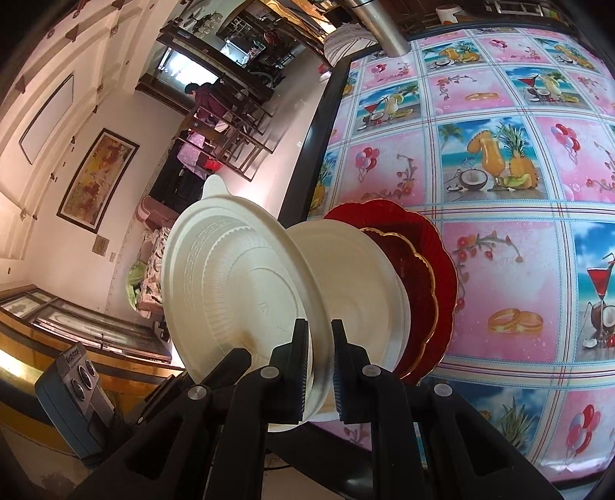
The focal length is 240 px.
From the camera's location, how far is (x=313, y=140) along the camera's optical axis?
1.323ft

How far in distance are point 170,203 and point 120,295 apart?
1921 millimetres

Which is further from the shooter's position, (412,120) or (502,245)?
(412,120)

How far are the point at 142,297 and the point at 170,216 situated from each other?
4.393ft

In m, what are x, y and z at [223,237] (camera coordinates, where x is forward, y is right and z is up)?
(0.145, -0.058, 0.018)

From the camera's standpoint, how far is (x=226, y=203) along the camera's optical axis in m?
0.11

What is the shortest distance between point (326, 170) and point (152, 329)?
14.427ft

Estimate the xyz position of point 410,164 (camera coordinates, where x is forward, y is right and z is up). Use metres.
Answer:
(0.250, 0.117, 0.121)

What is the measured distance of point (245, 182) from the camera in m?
2.42

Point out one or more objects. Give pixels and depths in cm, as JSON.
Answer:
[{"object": "table", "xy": [499, 184], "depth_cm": 17.1}]

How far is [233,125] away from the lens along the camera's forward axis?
6.227 feet

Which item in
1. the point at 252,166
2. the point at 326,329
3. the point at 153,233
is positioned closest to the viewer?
the point at 326,329

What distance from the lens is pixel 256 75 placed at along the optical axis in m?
3.27

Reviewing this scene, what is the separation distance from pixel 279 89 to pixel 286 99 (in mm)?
728

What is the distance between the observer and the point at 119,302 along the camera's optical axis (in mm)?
3181

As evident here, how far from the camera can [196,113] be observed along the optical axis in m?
1.77

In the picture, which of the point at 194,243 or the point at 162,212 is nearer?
the point at 194,243

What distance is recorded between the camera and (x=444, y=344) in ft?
0.49
